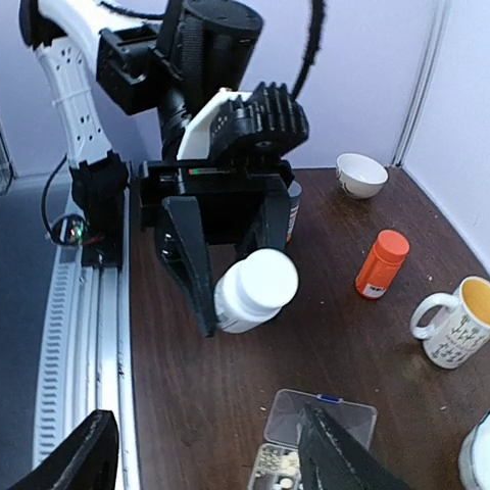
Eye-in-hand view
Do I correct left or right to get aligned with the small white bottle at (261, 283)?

right

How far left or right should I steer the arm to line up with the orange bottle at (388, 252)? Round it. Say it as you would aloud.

right: twenty-six centimetres

